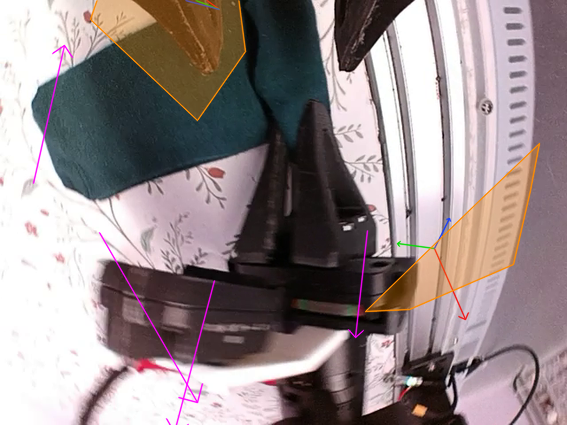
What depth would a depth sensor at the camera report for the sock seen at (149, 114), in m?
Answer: Approximately 0.151 m
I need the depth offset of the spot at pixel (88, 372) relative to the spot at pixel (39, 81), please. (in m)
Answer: Approximately 0.186 m
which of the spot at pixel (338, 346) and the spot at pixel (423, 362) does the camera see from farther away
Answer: The spot at pixel (423, 362)
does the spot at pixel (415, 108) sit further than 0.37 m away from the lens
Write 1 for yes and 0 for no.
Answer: 0
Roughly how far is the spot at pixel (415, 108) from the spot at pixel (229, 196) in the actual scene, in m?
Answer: Approximately 0.128 m
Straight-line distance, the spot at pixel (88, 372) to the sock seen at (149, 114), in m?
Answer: Approximately 0.380 m
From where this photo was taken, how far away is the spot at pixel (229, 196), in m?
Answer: Approximately 0.189 m
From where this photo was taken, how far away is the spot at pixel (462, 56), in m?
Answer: Approximately 0.143 m
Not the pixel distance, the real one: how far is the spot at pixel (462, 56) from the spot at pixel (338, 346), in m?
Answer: Approximately 0.179 m
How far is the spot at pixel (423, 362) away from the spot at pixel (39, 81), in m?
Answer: Approximately 0.460 m
